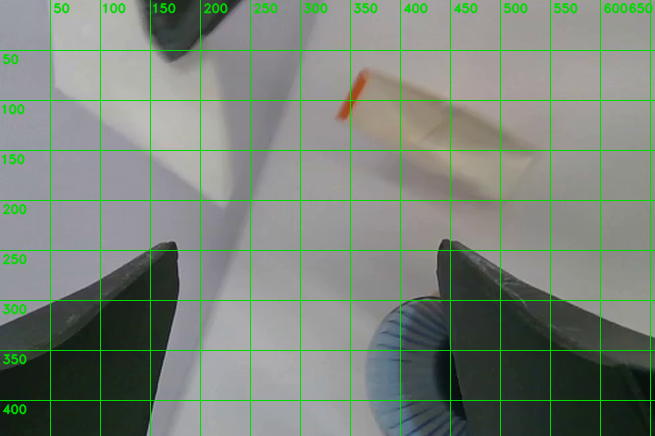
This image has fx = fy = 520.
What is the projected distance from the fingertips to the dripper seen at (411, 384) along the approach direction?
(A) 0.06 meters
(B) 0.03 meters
B
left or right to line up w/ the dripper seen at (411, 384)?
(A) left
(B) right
B
